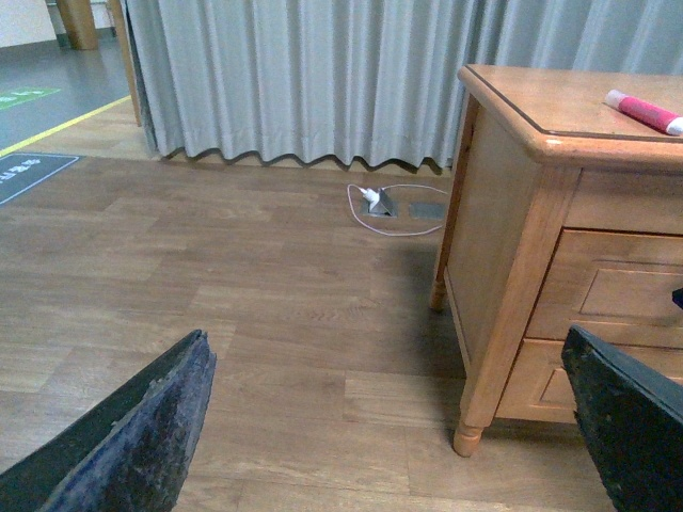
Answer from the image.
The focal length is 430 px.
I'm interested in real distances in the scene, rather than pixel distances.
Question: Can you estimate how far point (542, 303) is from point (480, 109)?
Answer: ~34.6 cm

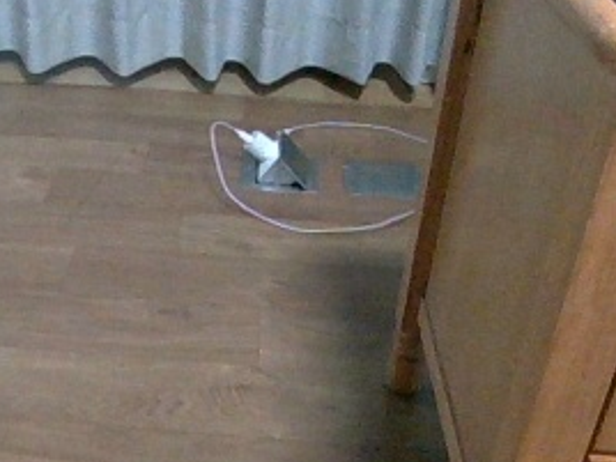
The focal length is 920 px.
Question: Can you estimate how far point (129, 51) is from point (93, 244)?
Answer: ~58.0 cm

